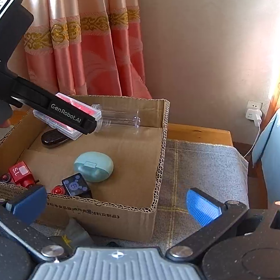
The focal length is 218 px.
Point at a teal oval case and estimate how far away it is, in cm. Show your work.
Location: (94, 167)
Endpoints: (73, 167), (113, 167)
Size in pixels = 113 - 73 = 40 px
True size ≈ 6.0 cm
Depth = focal length · true size / size in pixels = 218 · 6.0 / 40 = 32.7 cm
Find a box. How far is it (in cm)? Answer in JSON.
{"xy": [125, 208], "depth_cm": 20.7}
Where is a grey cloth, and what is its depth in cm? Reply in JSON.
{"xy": [198, 171], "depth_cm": 34.9}
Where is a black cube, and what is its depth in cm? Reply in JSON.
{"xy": [76, 185], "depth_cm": 28.5}
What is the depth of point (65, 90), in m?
0.58
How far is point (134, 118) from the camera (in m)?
0.43
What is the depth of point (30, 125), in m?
0.39
